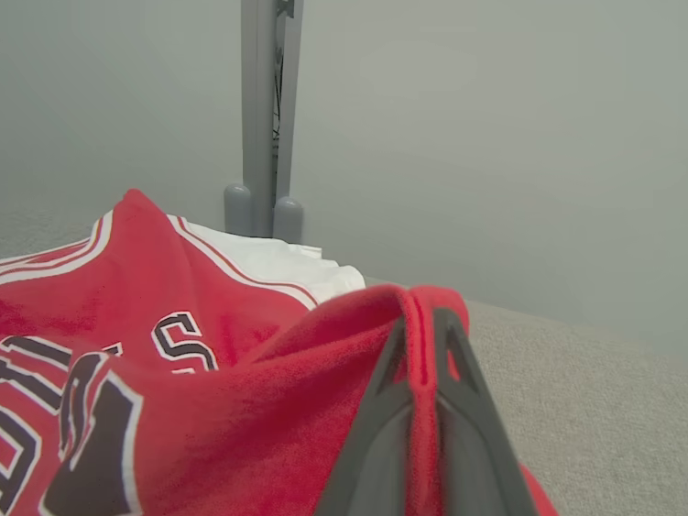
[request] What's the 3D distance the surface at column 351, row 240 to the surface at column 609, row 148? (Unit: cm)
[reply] roughly 36.3 centimetres
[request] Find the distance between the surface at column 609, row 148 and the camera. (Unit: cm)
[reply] roughly 50.7 centimetres
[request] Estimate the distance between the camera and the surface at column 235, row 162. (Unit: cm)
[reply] roughly 64.2 centimetres
